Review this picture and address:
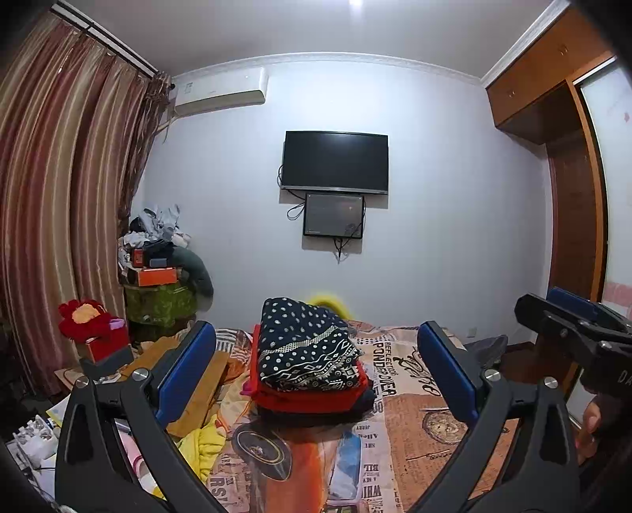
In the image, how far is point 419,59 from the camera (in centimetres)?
140.2

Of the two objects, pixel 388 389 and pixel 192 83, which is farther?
pixel 192 83

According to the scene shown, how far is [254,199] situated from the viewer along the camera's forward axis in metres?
1.663

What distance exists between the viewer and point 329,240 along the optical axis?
1.646m

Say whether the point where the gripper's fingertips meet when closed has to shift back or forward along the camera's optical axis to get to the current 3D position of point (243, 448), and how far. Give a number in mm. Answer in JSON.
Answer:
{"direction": "forward", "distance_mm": 216}

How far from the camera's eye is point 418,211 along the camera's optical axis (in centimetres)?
157.6

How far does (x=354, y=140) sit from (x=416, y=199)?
1.954ft

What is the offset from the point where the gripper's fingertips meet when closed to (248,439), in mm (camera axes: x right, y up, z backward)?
(-133, -342, -245)

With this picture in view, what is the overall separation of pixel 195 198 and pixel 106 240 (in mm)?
782

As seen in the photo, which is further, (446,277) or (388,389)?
(446,277)

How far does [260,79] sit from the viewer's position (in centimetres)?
140.6

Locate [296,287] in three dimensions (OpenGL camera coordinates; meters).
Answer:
(-0.122, -0.228, -1.688)

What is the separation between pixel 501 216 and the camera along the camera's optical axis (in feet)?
4.958

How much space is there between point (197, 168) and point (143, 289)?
3.292 ft

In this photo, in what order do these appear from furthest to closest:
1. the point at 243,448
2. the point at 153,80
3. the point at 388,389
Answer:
the point at 153,80 → the point at 388,389 → the point at 243,448

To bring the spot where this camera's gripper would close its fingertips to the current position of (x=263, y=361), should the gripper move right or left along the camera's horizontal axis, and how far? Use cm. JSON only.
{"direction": "left", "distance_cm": 9.9}

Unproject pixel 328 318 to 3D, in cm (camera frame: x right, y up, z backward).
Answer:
(3.5, -15.7, -58.2)

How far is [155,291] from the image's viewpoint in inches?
51.25

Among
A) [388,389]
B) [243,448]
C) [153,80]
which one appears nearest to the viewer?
[243,448]

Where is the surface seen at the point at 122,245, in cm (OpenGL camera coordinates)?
(-142.7, 6.9, -139.3)

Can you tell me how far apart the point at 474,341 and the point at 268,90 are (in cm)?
264.2

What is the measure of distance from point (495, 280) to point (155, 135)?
10.359ft

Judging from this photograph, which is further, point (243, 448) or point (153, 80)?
point (153, 80)

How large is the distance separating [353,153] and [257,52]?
1152 millimetres

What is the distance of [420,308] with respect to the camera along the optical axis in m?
1.630

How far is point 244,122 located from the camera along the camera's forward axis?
1.611 m

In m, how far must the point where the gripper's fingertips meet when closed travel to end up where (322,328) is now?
0.433
